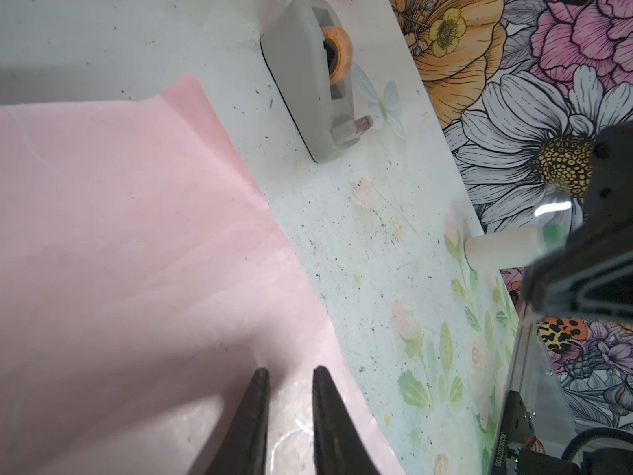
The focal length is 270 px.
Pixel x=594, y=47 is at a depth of 41 cm.
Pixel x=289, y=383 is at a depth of 10 cm.
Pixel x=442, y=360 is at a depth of 33 cm.
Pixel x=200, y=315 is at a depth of 9 cm.
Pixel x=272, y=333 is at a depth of 10 cm.
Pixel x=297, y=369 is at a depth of 11 cm.
